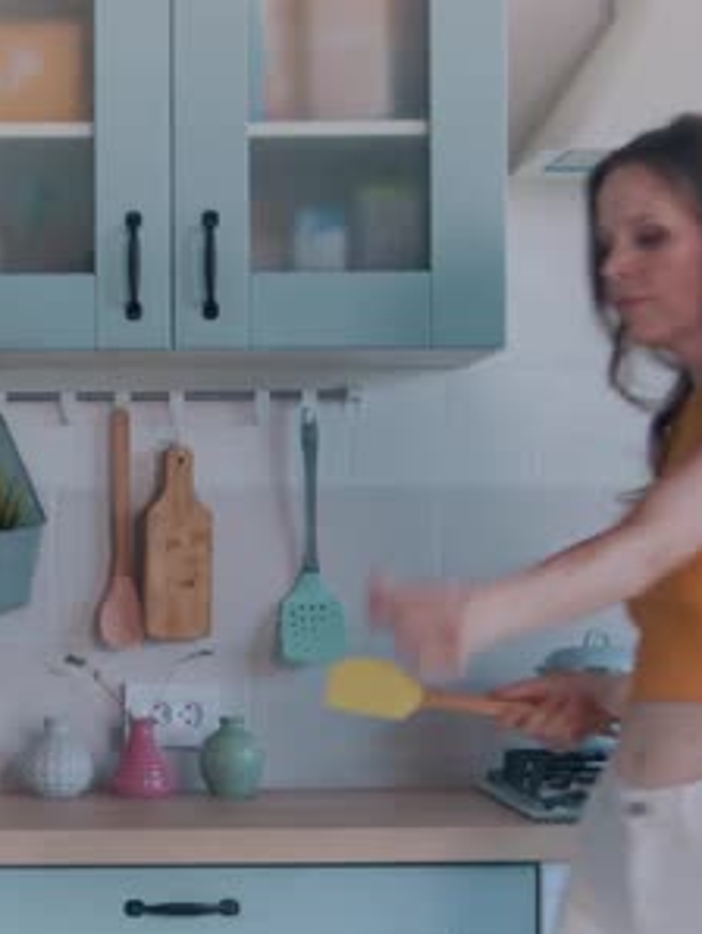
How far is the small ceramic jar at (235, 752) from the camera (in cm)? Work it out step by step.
Opposite edges: (230, 715), (230, 798)
Physical span: about 11.4 cm
Apparent span = 798 - 715 = 83 px
Focal length: about 2090 px
Distance = focal length * physical span / apparent span = 2090 * 11.4 / 83 = 287.1 cm
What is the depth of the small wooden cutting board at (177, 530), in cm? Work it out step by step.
Opposite edges: (177, 442), (176, 642)
Physical span: about 28.4 cm
Apparent span = sqrt((177 - 176)^2 + (642 - 442)^2) = 200 px
Distance = focal length * physical span / apparent span = 2090 * 28.4 / 200 = 296.8 cm
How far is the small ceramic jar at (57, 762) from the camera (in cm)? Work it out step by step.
Opposite edges: (57, 716), (57, 798)
Physical span: about 11.3 cm
Apparent span = 798 - 716 = 82 px
Distance = focal length * physical span / apparent span = 2090 * 11.3 / 82 = 288.0 cm
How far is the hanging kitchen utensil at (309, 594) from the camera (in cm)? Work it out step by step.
Opposite edges: (311, 410), (311, 667)
Physical span: about 36.7 cm
Apparent span = 667 - 410 = 257 px
Distance = focal length * physical span / apparent span = 2090 * 36.7 / 257 = 298.5 cm
